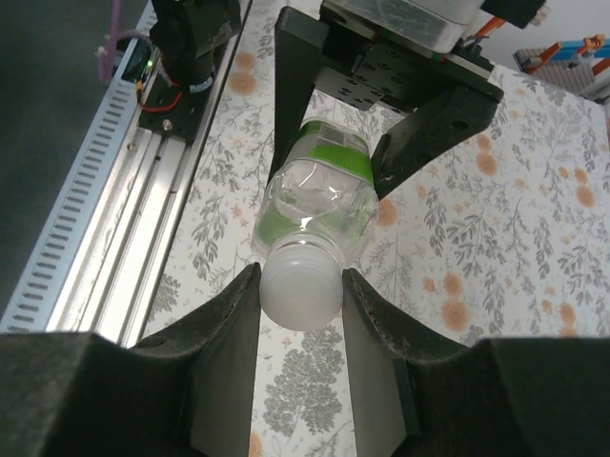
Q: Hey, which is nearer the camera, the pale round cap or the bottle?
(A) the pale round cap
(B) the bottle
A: A
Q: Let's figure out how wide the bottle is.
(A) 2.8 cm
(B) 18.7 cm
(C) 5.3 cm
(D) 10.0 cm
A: C
